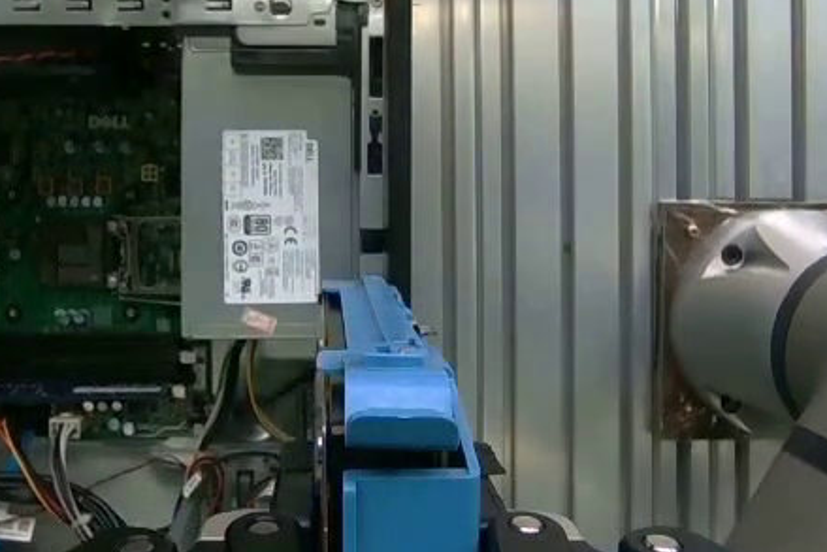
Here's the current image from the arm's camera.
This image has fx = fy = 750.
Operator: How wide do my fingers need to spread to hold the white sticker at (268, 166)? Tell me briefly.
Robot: In reality, the white sticker at (268, 166) is 42mm wide.
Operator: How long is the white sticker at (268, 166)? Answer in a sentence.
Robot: The span of the white sticker at (268, 166) along its longest direction is 77mm.
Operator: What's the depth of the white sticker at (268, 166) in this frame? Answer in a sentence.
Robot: The white sticker at (268, 166) lies at roughly 336mm from the camera.
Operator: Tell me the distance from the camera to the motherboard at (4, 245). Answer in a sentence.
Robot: The camera's distance to the motherboard at (4, 245) comes out to 474mm.
